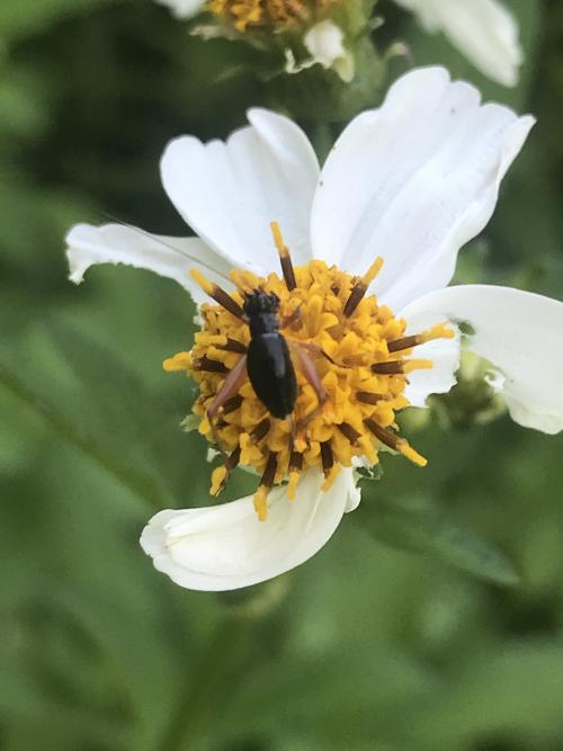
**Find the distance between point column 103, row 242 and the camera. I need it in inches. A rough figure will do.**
3 inches

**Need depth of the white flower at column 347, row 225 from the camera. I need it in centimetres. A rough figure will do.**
8 centimetres

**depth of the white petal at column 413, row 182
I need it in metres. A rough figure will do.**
0.08 metres

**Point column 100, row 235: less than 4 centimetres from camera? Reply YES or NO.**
NO

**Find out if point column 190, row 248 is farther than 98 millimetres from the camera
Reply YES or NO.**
NO

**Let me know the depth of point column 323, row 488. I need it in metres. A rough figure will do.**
0.07 metres

